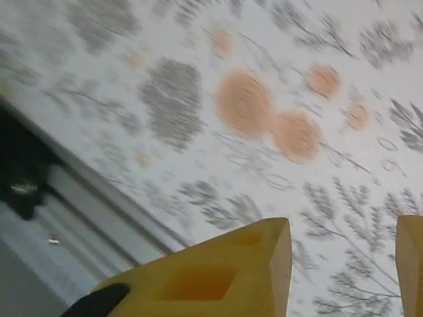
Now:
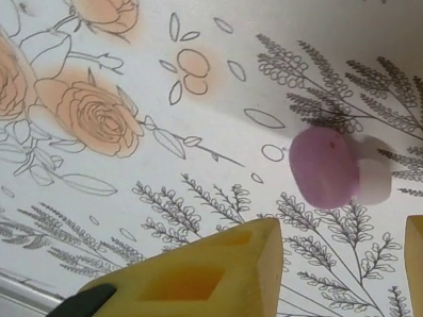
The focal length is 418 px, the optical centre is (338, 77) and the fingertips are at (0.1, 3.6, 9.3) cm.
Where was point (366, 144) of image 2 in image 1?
out of view
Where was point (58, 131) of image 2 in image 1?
[273, 147]
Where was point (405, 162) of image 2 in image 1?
out of view
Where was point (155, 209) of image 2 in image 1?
[311, 201]
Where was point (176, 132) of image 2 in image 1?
[338, 150]
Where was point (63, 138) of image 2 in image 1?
[275, 151]
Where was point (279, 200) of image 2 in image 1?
[386, 197]
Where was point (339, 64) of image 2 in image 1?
out of view
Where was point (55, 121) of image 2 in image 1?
[275, 141]
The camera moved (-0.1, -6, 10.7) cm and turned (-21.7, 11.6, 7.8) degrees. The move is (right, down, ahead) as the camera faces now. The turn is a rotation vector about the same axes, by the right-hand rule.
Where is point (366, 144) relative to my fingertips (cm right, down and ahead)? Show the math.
Same point in image 1: out of view, so can't triangulate
Depth by eye ≈ 10.8 cm
Right of the camera = (x - centre x) · depth / focal length = (366 - 338) · 10.8 / 418 = 0.7 cm
Down from the camera = (y - centre y) · depth / focal length = (144 - 77) · 10.8 / 418 = 1.7 cm
From the fingertips = (right, down, depth) - fingertips = (0.7, 1.7, 10.8) - (0.1, 3.6, 9.3) = (0.6, -1.9, 1.5) cm
Between the fingers? no
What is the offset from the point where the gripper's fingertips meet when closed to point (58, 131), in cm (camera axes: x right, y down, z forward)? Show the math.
Same point in image 1: (273, 147)
Lens distortion: small
Corrected for the turn = (273, 147) rotated by (21.7, -11.6, -7.8) degrees = (181, 1)
Disparity in y = 1 - 131 = -130 px
Pixels from centre = 1 - 77 = -76 px
Depth = (focal length · move down - pixels from centre · move ahead) / disparity = (418 · (-6) - (-76) · 10.7) / (-130) = (-2508 - (-813.2)) / (-130) = -1694.8 / (-130) = 13.0 cm
Right of the camera = (x - centre x) · depth / focal length = (58 - 338) · 13.0 / 418 = -8.7 cm
Down from the camera = (y - centre y) · depth / focal length = (131 - 77) · 13.0 / 418 = 1.7 cm
From the fingertips = (right, down, depth) - fingertips = (-8.7, 1.7, 13.0) - (0.1, 3.6, 9.3) = (-8.8, -1.9, 3.7) cm
Between the fingers? no
